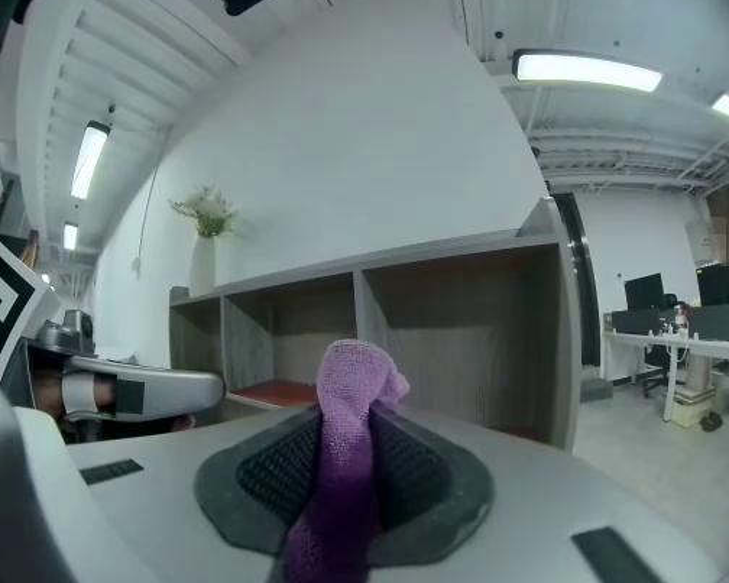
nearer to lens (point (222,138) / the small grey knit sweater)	Not in the image
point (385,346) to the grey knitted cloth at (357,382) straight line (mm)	No grey knitted cloth visible
estimated 3D distance, point (540,219) to point (235,248) (mm)	724
